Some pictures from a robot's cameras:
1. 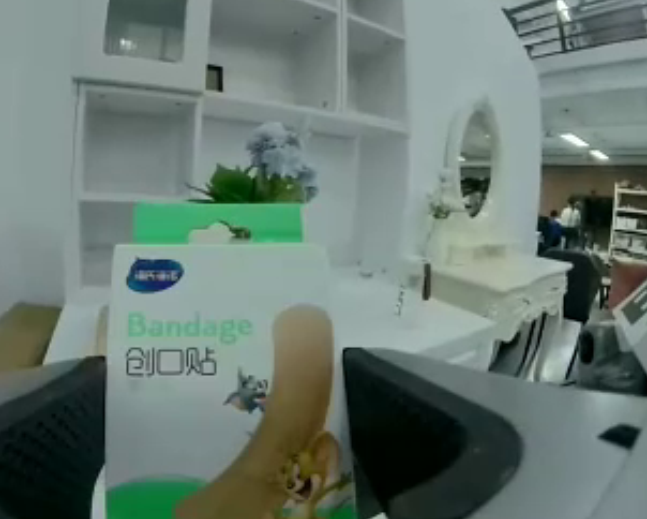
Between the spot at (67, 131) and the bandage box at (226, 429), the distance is 71.1 cm.
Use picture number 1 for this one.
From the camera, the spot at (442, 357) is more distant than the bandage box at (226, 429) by 69.3 cm.
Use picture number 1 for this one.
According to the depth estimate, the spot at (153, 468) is 7.0 cm from the camera.
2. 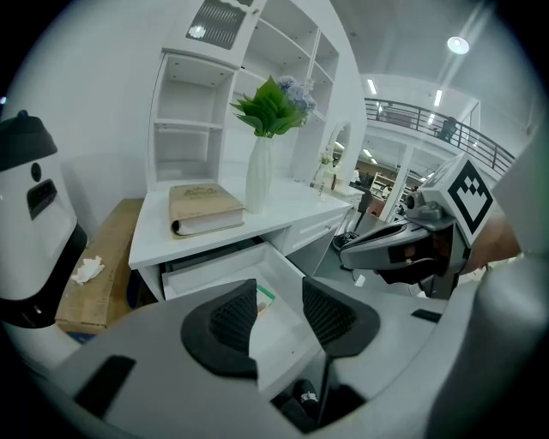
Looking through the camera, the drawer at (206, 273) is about 32.4 cm away.
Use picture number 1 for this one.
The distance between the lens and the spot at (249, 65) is 92.1 cm.
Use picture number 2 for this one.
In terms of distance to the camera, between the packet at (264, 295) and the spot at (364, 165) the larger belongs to the spot at (364, 165).
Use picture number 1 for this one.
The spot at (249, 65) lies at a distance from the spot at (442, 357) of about 99.7 cm.
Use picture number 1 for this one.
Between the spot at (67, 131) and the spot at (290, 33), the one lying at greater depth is the spot at (290, 33).
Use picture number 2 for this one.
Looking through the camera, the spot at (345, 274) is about 130.6 cm away.
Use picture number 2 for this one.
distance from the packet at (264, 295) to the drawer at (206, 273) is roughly 17.8 cm
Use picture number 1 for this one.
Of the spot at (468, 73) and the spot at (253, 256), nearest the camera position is the spot at (253, 256).
